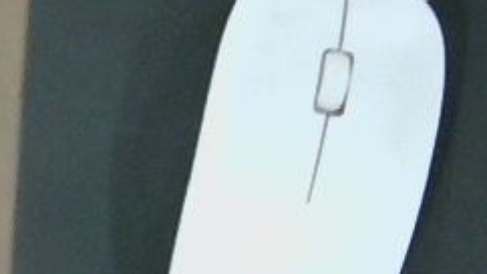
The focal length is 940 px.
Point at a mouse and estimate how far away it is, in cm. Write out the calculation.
Position in the image: (327, 89)
Opposite edges: (197, 147), (421, 197)
Apparent size = sqrt((421 - 197)^2 + (197 - 147)^2) = 230 px
Real size ≈ 6.1 cm
Depth = focal length * real size / apparent size = 940 * 6.1 / 230 = 24.9 cm
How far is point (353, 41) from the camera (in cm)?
23.7
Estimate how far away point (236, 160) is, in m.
0.24
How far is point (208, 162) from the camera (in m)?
0.24
